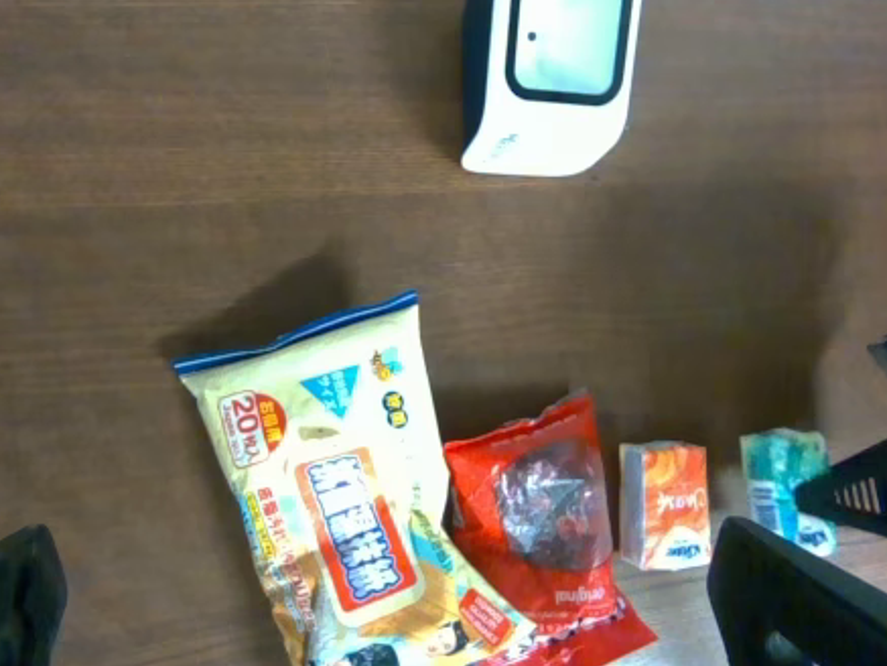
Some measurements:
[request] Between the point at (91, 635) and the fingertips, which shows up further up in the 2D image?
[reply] the fingertips
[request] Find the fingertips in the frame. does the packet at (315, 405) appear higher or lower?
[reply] higher
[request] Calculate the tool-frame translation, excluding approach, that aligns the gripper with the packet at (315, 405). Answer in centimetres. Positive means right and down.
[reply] (-4.1, 12.0)
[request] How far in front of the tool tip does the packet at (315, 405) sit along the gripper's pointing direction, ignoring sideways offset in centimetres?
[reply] 22.6
